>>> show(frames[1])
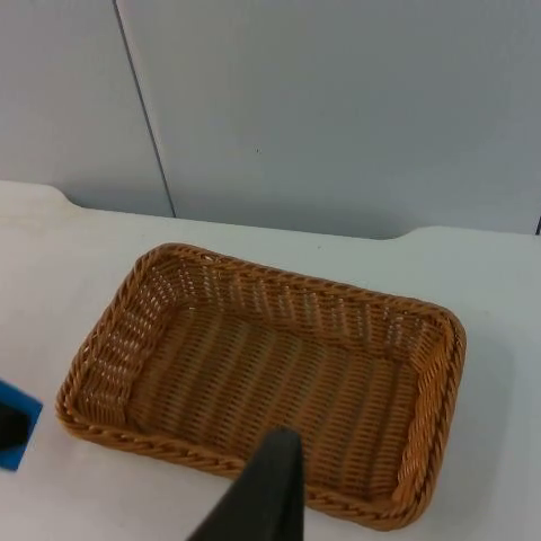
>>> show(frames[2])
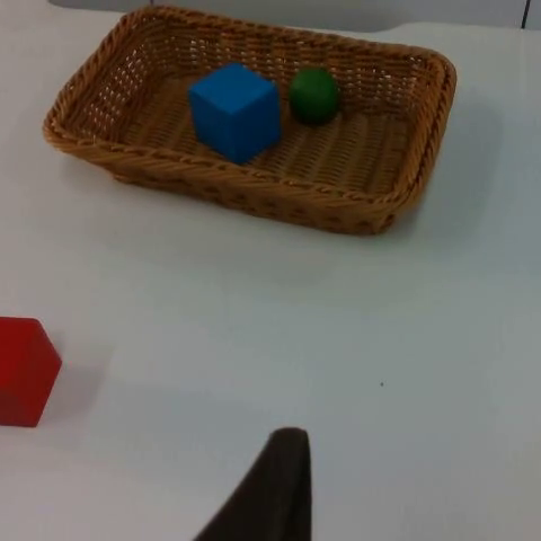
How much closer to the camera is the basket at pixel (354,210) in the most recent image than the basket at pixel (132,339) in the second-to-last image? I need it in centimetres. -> 13.2 cm
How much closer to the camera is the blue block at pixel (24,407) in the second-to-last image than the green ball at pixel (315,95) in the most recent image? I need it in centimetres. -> 10.9 cm
